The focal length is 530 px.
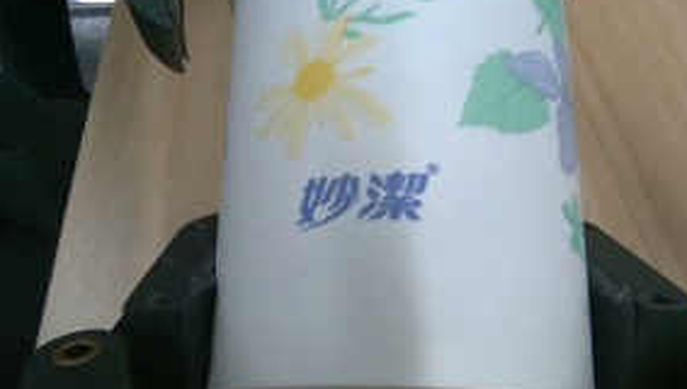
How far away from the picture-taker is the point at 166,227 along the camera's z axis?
19.9 cm

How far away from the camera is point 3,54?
0.431 m

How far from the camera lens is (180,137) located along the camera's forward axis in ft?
0.735

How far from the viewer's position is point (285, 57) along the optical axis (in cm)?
6.8

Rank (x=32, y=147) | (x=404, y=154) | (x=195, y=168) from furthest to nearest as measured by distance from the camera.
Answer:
(x=32, y=147)
(x=195, y=168)
(x=404, y=154)

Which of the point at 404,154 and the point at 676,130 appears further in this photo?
the point at 676,130

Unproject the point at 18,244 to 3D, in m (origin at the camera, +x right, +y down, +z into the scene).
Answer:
(-0.148, 0.023, 0.237)

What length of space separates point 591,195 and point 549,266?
16.6 cm

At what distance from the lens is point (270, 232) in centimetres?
6.4

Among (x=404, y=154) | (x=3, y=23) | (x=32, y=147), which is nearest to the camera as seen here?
(x=404, y=154)

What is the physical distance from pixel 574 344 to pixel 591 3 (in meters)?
0.263

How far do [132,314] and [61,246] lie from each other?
15.2cm

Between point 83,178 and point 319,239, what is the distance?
0.183 meters

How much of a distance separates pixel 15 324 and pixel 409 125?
0.227 m

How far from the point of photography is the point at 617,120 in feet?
0.770

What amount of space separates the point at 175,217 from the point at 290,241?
0.497ft

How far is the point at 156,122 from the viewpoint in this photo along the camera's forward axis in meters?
0.229

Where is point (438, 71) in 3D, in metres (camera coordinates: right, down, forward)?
(0.011, -0.014, 0.062)

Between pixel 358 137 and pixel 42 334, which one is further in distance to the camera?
pixel 42 334

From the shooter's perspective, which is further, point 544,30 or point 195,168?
point 195,168

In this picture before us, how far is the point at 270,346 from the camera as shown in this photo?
0.061m

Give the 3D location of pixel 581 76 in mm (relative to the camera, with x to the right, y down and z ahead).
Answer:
(111, -55, 249)

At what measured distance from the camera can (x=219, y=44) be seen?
255 millimetres
